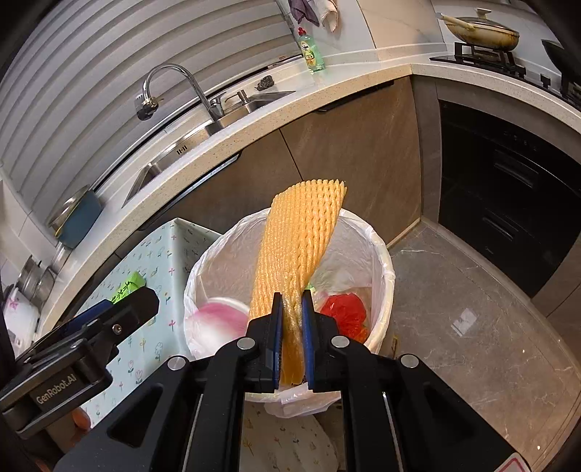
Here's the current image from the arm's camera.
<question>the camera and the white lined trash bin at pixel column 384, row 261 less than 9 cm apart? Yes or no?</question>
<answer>No.</answer>
